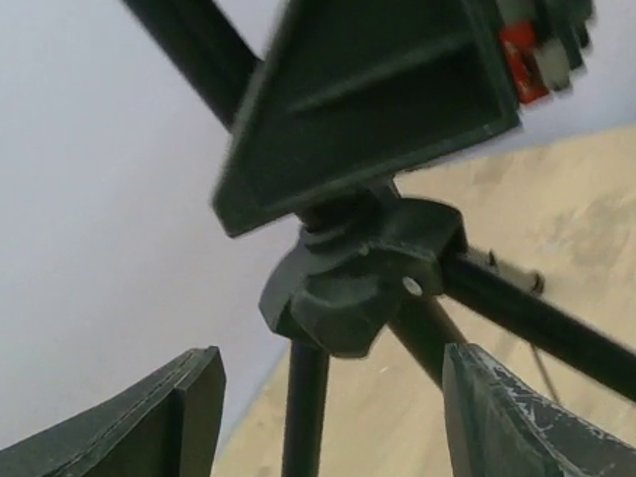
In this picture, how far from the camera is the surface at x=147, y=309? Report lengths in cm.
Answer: It's roughly 59.3 cm from the lens.
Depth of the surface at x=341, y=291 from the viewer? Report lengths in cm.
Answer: Somewhere near 16.2 cm.
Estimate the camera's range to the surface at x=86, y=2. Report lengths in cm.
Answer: Estimated at 58.9 cm.
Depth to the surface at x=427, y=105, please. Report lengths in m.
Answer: Close to 0.152 m.
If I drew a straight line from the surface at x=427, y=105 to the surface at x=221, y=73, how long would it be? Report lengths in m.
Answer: About 0.052 m.
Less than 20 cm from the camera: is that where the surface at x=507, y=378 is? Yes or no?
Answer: Yes
